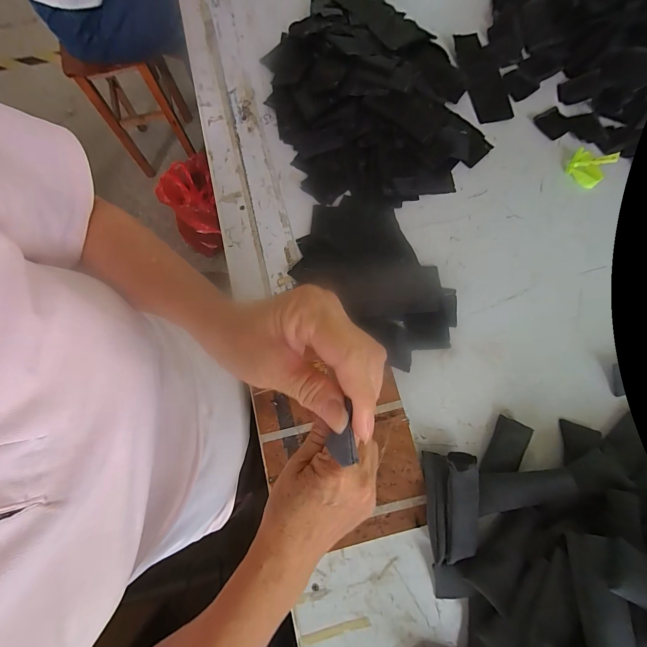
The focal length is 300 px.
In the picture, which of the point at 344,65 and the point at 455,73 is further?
the point at 455,73

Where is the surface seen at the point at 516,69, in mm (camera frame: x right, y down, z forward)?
(325, -428, 502)

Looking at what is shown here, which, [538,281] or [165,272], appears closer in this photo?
[165,272]

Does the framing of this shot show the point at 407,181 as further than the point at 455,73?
No

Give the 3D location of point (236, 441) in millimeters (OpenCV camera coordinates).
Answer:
(-110, 148, 373)

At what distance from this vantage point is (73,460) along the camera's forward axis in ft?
0.546

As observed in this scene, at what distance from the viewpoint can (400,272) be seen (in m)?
0.414

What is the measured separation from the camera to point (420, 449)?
1.200 feet

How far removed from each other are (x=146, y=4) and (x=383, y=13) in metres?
0.765

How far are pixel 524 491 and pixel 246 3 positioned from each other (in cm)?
87.8

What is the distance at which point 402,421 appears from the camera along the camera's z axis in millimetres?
365

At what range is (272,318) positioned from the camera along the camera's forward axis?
0.500 ft

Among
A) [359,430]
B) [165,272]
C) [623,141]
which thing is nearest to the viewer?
[359,430]

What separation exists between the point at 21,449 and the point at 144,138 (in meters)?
1.691

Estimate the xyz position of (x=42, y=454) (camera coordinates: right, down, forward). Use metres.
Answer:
(-0.147, 0.069, 0.156)

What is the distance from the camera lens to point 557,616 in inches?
10.59

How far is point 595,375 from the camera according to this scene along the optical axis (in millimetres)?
384

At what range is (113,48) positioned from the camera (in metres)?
0.857

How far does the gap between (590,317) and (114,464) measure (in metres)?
0.546

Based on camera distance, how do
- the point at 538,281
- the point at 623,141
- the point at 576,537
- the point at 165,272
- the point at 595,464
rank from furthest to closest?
the point at 623,141 → the point at 538,281 → the point at 595,464 → the point at 576,537 → the point at 165,272

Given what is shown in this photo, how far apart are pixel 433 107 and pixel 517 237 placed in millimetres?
240

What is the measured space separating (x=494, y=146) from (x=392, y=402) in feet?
1.408

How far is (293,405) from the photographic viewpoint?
37.0 centimetres
